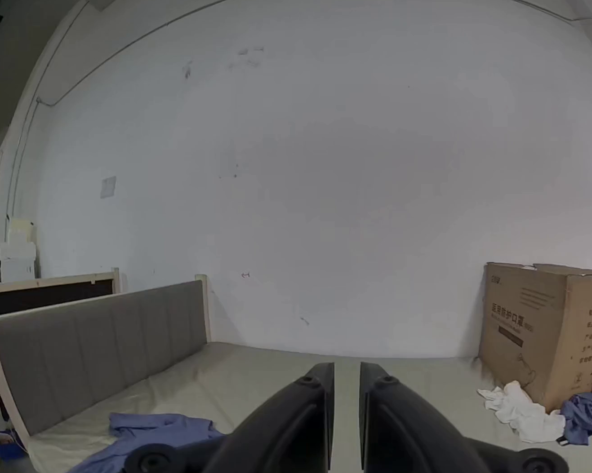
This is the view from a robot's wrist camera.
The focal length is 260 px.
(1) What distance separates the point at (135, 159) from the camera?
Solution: around 5.6 ft
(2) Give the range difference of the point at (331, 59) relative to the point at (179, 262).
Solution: around -0.7 ft
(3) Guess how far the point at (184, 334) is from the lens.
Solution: around 3.9 ft
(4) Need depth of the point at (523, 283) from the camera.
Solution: around 2.2 ft
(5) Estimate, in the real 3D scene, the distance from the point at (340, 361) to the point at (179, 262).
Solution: around 3.7 ft
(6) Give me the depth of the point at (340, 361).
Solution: around 3.6 ft
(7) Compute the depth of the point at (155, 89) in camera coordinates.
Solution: around 5.6 ft
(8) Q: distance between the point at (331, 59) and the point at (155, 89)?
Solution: around 4.7 ft
